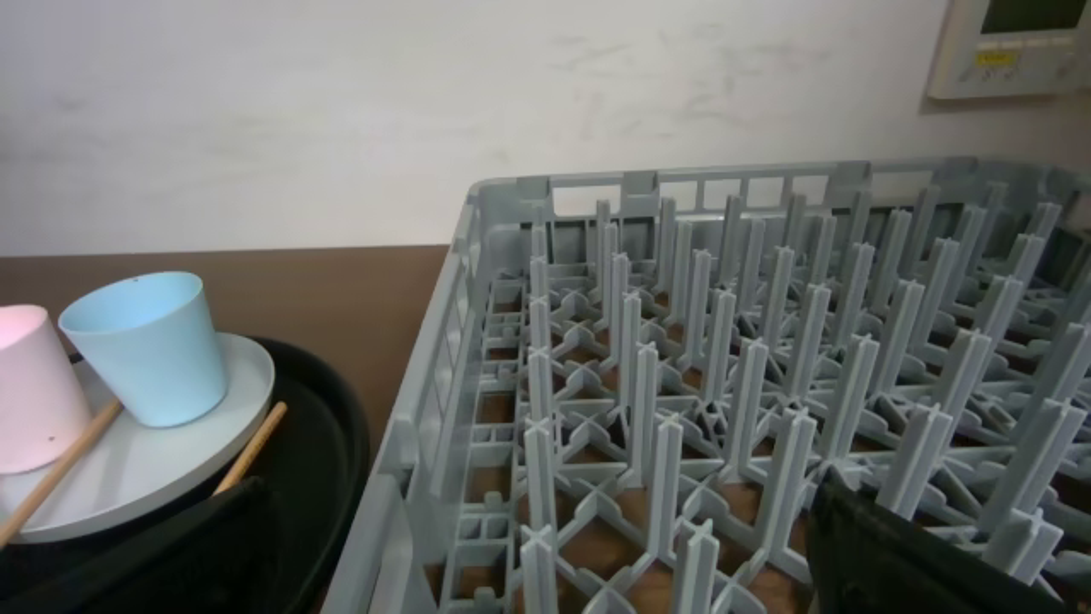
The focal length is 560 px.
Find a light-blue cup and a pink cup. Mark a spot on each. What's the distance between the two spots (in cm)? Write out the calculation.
Light-blue cup: at (138, 330), depth: about 31.5 cm
Pink cup: at (43, 403), depth: about 32.4 cm
Difference across the image: about 7.7 cm
Depth difference = 32.4 - 31.5 = 0.9 cm
Distance = sqrt(difference across the image^2 + depth difference^2) = sqrt(7.7^2 + 0.9^2) = 7.8 cm
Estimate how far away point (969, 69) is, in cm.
52.2
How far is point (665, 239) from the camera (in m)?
0.468
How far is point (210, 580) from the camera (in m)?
0.077
